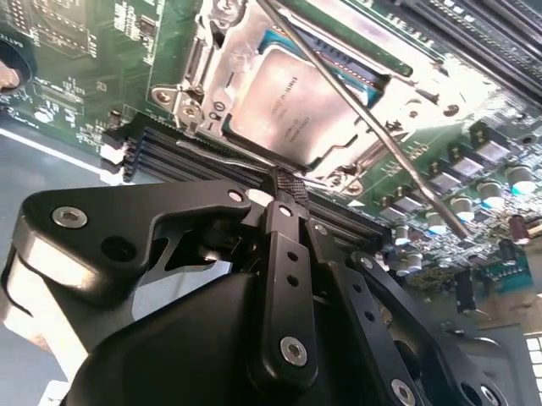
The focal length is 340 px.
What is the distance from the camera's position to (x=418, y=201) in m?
0.149

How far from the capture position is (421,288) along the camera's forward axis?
9.13 inches

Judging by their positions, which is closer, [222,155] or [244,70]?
[244,70]

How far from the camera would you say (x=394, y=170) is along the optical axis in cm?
14.5

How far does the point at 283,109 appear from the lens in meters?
0.121

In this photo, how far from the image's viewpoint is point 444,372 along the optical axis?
0.084 m

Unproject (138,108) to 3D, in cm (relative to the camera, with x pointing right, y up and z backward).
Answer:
(-5.8, 4.1, -14.6)

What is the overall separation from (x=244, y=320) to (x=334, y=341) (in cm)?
2.3

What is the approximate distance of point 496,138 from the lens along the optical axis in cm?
11.7

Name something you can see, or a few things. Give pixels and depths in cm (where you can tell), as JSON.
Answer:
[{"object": "long straight lever rod", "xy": [384, 138]}, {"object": "cpu cover", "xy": [212, 80], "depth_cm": 11.8}, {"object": "thin wire lever", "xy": [225, 160]}]

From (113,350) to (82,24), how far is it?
0.115m

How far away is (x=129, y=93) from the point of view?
13.9cm

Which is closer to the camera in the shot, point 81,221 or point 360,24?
point 81,221

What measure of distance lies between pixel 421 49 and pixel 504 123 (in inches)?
1.70

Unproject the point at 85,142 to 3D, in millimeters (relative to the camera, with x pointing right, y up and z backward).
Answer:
(-96, 31, -172)

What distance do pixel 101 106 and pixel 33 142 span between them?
0.168ft

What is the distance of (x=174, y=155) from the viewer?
16.0cm

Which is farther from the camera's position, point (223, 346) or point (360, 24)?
point (360, 24)
